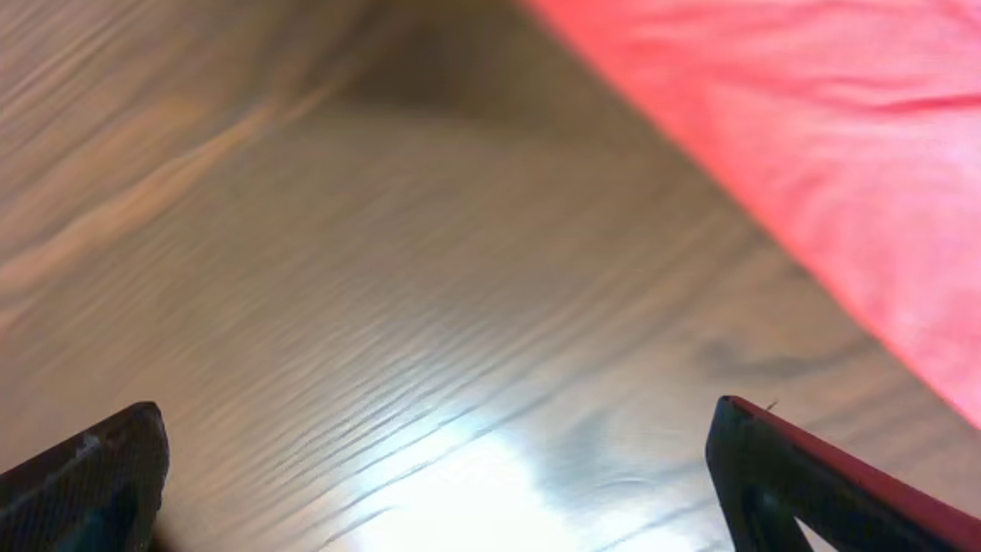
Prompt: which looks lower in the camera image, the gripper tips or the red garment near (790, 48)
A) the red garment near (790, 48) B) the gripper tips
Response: B

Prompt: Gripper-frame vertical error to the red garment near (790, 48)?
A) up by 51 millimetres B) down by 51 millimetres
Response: A

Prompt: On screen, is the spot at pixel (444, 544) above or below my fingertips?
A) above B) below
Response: B

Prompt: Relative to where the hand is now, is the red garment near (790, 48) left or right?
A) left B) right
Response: B

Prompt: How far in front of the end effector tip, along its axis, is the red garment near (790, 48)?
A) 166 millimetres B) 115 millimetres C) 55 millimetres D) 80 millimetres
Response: A

